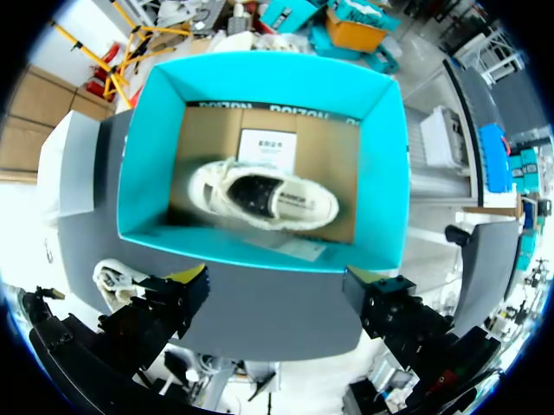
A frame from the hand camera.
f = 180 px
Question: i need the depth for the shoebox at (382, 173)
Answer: 26.3 cm.

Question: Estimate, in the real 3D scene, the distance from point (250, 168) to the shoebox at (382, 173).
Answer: 20.9 cm.

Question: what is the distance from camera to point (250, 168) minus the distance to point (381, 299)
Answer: 18.7 cm.

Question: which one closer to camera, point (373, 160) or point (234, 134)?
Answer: Point (373, 160).

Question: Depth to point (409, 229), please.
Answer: 35.4 cm.

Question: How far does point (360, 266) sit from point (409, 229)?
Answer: 26.5 cm.

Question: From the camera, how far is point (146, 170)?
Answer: 24.8 cm.

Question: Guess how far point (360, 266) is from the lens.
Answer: 20.0 cm.

